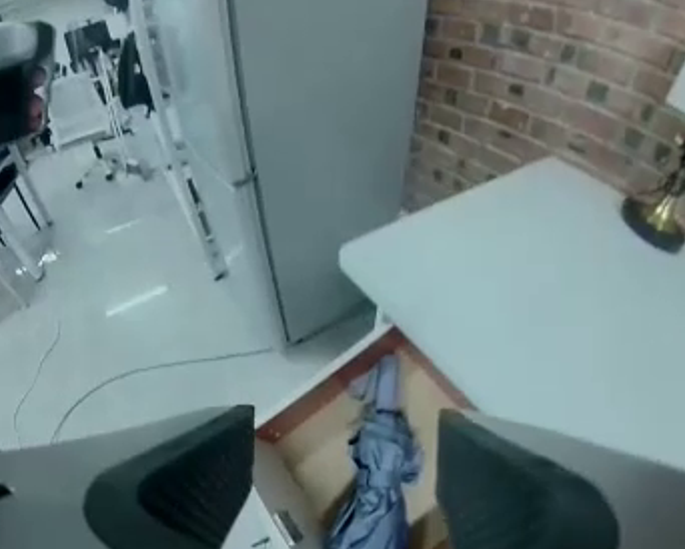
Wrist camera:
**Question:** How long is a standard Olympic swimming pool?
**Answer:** A standard Olympic swimming pool is 50 metres long.

**Question:** Checking: how far is the umbrella at column 371, row 481 from my camera right now? No need to be exact. Don't use digits.
**Answer:** three hundred fifty-seven millimetres

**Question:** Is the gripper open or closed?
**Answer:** The gripper is open.

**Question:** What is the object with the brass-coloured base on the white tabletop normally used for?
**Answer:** Giving light, as it looks like a lamp

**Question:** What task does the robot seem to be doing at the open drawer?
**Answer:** Picking up or placing an umbrella

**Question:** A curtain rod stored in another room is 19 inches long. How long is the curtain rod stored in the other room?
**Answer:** The curtain rod is 19 inches long.

**Question:** So is the point at column 335, row 297 further from the camera than 2000 millimetres, would you say?
**Answer:** no

